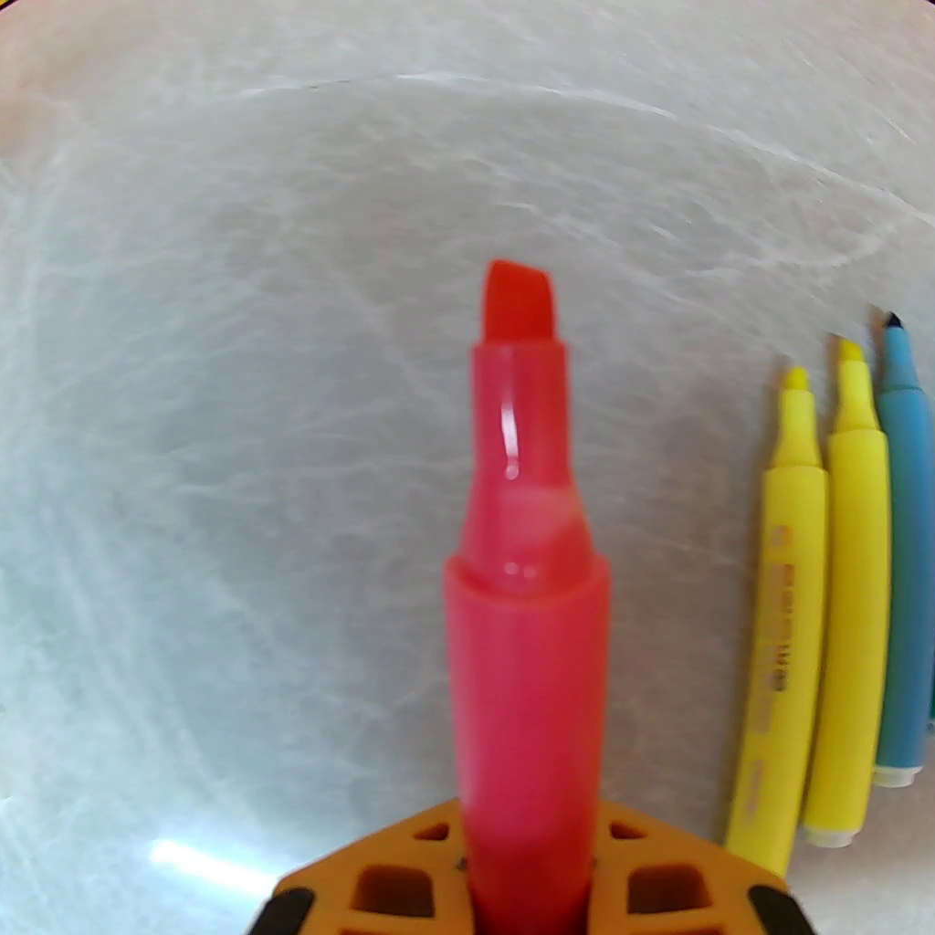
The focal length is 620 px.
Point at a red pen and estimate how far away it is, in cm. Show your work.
Location: (528, 583)
Endpoints: (445, 597), (608, 597)
Span in pixels = 608 - 445 = 163 px
Physical span ≈ 1.4 cm
Depth = focal length · physical span / span in pixels = 620 · 1.4 / 163 = 5.3 cm
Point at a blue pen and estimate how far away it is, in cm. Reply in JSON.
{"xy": [905, 414], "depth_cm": 12.6}
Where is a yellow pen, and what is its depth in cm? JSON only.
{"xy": [791, 579], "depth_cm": 11.8}
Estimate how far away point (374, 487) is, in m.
0.131
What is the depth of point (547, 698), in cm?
5.3
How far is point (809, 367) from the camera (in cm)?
14.0
